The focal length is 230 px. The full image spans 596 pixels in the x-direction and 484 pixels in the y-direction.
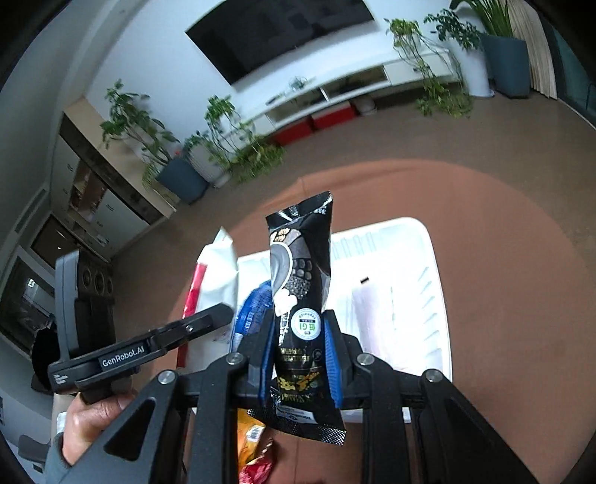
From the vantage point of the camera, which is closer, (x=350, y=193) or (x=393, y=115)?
(x=350, y=193)

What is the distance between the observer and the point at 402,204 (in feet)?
0.852

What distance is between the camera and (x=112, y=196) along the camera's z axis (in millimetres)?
2225

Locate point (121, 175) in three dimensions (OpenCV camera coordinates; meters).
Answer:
(-2.030, -0.948, 1.938)

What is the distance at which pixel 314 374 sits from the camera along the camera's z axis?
0.306 feet

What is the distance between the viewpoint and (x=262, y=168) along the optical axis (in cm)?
175.1

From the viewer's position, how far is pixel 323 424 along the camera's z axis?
8.6 cm

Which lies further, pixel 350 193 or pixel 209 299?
pixel 350 193

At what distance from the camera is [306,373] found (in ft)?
0.304

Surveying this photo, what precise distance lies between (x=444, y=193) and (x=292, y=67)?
182.0 cm

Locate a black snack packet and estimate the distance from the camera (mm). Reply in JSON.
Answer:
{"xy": [300, 294], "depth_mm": 106}

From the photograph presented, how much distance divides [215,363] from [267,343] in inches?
0.93

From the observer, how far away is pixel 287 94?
55.96 inches

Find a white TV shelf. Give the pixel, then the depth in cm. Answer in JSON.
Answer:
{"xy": [335, 93], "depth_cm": 137.5}

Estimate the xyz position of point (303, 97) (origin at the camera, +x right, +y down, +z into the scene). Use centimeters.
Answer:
(4.3, -128.0, 150.2)

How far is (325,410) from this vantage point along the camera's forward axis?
0.089 meters

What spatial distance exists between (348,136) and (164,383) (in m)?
1.639

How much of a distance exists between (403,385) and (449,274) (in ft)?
0.530

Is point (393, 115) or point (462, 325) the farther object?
point (393, 115)
